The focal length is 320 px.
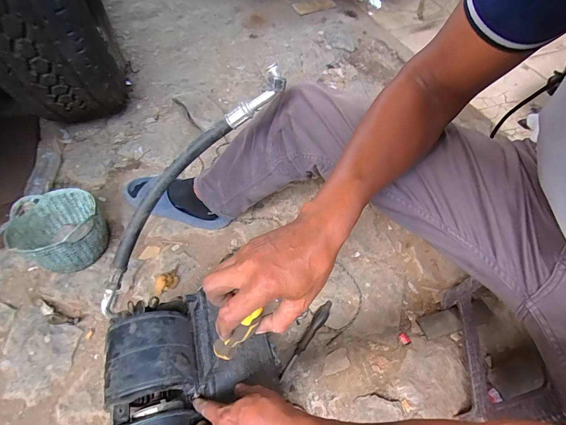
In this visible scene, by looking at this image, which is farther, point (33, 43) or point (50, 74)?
point (50, 74)

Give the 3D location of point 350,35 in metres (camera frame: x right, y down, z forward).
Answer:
(0.286, -0.755, 1.384)

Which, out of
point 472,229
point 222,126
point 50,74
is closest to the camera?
point 472,229

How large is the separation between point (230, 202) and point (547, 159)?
0.59m

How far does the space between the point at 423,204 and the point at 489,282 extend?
125mm

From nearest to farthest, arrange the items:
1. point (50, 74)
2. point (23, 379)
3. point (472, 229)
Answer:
point (472, 229)
point (23, 379)
point (50, 74)

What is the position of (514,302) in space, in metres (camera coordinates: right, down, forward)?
(0.271, 0.106, 0.380)

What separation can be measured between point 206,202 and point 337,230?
20.96 inches

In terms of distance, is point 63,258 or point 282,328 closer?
point 282,328

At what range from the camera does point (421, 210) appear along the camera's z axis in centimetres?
43.6

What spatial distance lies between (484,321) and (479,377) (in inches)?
6.89

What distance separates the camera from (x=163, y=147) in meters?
1.01

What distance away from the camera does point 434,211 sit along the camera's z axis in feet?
1.41

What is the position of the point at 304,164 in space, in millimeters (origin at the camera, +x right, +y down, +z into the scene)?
(35, -79, 534)

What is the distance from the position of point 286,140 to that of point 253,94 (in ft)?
2.56

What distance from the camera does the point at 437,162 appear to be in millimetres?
431

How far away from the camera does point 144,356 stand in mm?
435

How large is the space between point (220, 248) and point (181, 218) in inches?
5.15

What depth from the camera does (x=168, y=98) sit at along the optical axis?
3.847ft

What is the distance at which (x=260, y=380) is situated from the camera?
555 mm

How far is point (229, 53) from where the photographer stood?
135.4 centimetres

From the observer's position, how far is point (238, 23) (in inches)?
59.34

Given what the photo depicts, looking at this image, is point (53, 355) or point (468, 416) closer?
point (468, 416)
